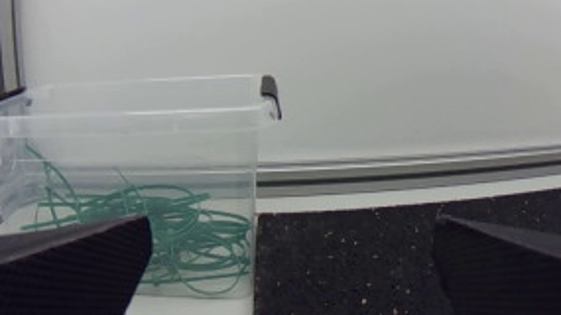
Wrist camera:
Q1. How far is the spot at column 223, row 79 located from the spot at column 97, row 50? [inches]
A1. Roughly 9.3 inches in a straight line.

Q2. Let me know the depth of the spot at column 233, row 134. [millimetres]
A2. Around 323 millimetres.

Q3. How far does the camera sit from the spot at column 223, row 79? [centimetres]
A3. The spot at column 223, row 79 sits about 48.5 centimetres away.

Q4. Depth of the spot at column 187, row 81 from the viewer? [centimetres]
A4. Depth: 48.5 centimetres.

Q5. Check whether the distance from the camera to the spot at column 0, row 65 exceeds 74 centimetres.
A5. No.

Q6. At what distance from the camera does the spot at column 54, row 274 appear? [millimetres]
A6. Looks like 67 millimetres.

